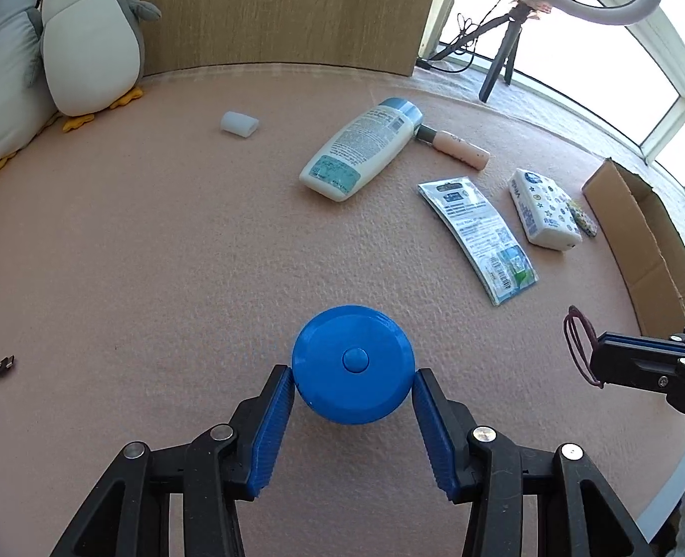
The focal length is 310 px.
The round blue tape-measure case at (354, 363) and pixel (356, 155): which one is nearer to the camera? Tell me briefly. Going with the round blue tape-measure case at (354, 363).
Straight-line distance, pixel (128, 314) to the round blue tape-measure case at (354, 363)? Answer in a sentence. I get 5.3 inches.
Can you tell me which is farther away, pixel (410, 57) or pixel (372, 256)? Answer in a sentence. I'd go with pixel (410, 57).
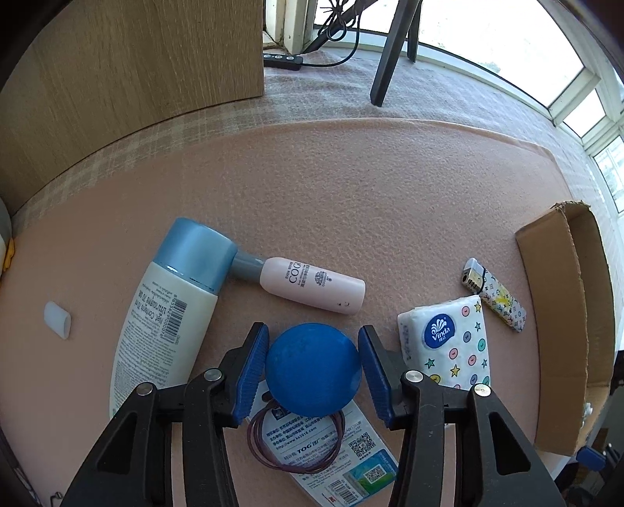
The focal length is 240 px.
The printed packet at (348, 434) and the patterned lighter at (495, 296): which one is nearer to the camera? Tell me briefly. Going with the printed packet.
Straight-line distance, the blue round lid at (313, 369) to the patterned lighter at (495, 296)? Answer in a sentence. I get 5.7 inches.
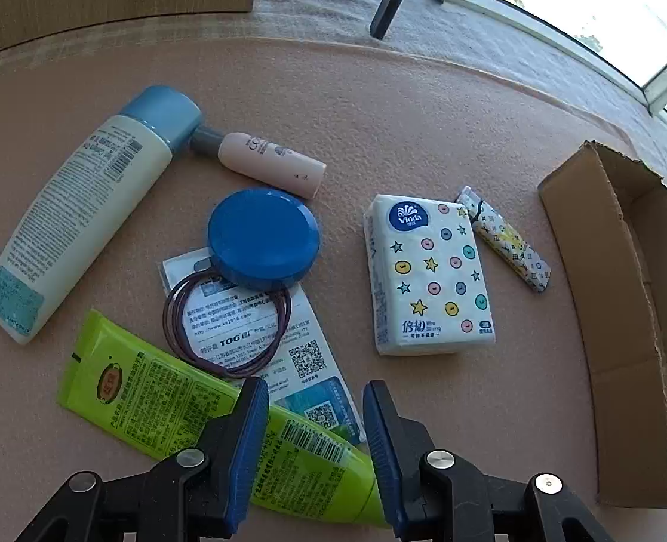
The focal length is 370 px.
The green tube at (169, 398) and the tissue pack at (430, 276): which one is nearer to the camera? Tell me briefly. Going with the green tube.
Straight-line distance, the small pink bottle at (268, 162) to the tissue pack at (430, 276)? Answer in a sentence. I get 3.7 inches.
